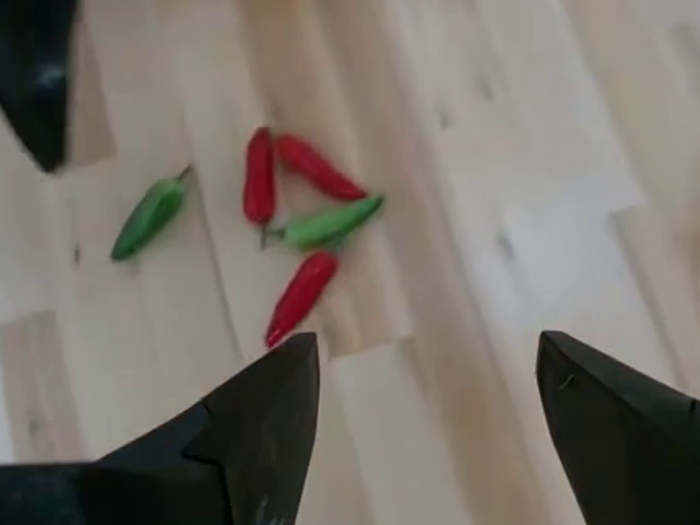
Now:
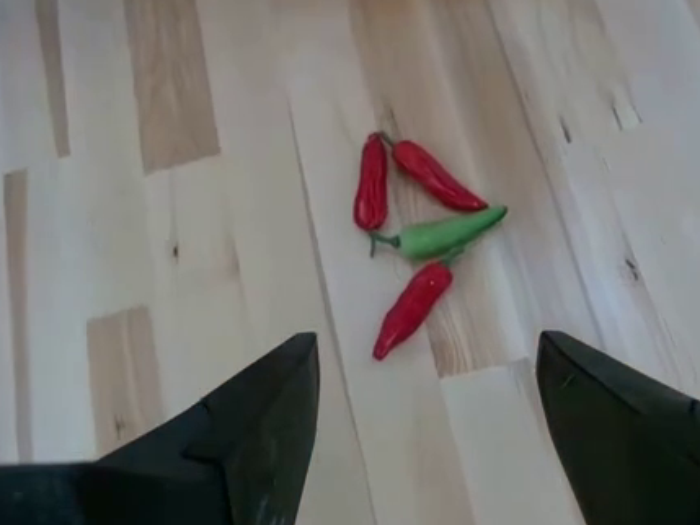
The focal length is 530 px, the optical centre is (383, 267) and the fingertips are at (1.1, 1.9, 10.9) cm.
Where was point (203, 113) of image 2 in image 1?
[97, 119]
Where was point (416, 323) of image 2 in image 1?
[304, 310]
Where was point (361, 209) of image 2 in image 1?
[250, 203]
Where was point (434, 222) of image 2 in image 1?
[318, 212]
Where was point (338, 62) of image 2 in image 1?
[226, 65]
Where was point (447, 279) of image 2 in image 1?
[332, 266]
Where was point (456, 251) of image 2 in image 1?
[338, 240]
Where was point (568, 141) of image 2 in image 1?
[444, 126]
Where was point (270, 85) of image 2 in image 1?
[162, 88]
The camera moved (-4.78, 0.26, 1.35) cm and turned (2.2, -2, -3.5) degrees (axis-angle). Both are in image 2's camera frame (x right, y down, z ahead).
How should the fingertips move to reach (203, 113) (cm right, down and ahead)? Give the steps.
In image 1: (97, 119)
Lens distortion: small
Without the rotation = (97, 119) rotated by (-2.2, 2, 3.5) degrees = (132, 127)
Disparity in x = 132 - 203 = -71 px
Pixels from centre = 132 - 383 = -251 px
Depth = (focal length × move right - pixels from centre × move ahead) / disparity = (530 × (-4.78) - (-251) × 1.35) / (-71) = (-2533.4 - (-338.85)) / (-71) = -2194.55 / (-71) = 30.9 cm
Right of the camera = (x - centre x) × depth / focal length = (203 - 383) × 30.9 / 530 = -10.5 cm
Down from the camera = (y - centre y) × depth / focal length = (113 - 267) × 30.9 / 530 = -9.0 cm
From the fingertips = (right, down, depth) - fingertips = (-10.5, -9.0, 30.9) - (1.1, 1.9, 10.9) = (-11.6, -10.9, 20.0) cm
If I closed now, would that point be between the fingertips? no
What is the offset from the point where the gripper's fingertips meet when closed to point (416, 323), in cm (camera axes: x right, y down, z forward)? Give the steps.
In image 1: (304, 310)
Lens distortion: small
Without the rotation = (304, 310) rotated by (-2.2, 2, 3.5) degrees = (319, 326)
Disparity in x = 319 - 416 = -97 px
Pixels from centre = 319 - 383 = -64 px
Depth = (focal length × move right - pixels from centre × move ahead) / disparity = (530 × (-4.78) - (-64) × 1.35) / (-97) = (-2533.4 - (-86.4)) / (-97) = -2447 / (-97) = 25.2 cm
Right of the camera = (x - centre x) × depth / focal length = (416 - 383) × 25.2 / 530 = 1.6 cm
Down from the camera = (y - centre y) × depth / focal length = (323 - 267) × 25.2 / 530 = 2.7 cm
From the fingertips = (right, down, depth) - fingertips = (1.6, 2.7, 25.2) - (1.1, 1.9, 10.9) = (0.5, 0.8, 14.3) cm
If I closed now, would that point be between the fingertips? no
